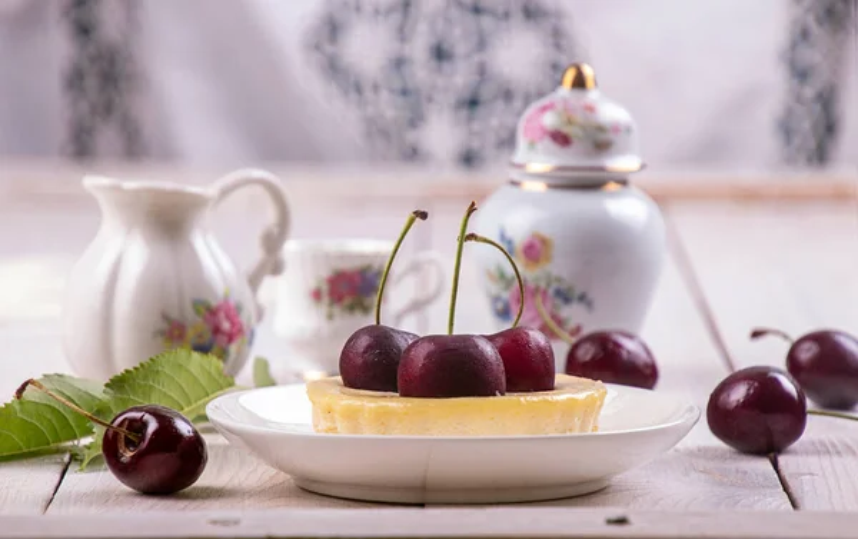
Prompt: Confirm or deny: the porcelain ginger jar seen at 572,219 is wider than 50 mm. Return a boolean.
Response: True

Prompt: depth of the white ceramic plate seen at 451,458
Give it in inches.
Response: Roughly 20.7 in.

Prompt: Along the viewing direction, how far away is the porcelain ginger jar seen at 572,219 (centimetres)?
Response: Roughly 77.7 cm.

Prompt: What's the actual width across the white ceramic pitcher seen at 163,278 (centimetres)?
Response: Roughly 7.6 cm.

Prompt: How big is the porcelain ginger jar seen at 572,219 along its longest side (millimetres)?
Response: Roughly 108 mm.

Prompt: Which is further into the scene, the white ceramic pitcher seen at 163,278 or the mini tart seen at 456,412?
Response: The white ceramic pitcher.

